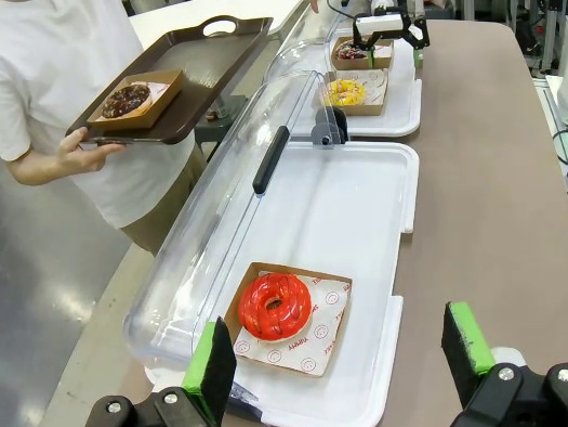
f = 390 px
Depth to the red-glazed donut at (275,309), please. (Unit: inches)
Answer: Approx. 18.5 in
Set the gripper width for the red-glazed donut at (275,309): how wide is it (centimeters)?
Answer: Approx. 9.1 cm
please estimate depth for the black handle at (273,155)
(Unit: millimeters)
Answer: Approx. 402 mm
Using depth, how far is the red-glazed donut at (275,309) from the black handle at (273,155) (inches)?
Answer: Approx. 7.5 in
